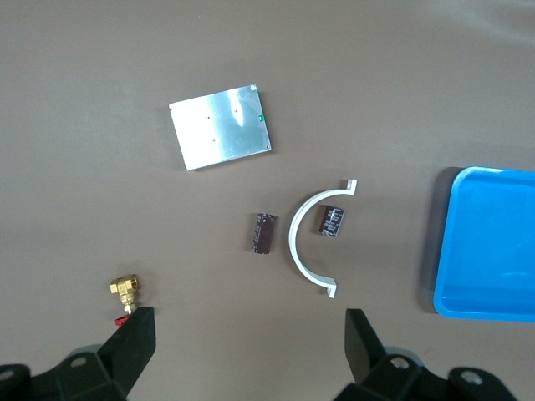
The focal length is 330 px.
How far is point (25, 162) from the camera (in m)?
0.492
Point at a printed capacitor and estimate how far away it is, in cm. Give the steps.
Pixel: (333, 221)
Opposite edges: (327, 235), (336, 207)
Size in pixels = sqrt((336 - 327)^2 + (235 - 207)^2) = 29 px
Physical size: about 4.7 cm
Depth = focal length * physical size / size in pixels = 330 * 4.7 / 29 = 53.5 cm
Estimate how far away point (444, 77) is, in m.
0.535
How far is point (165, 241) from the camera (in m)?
0.528
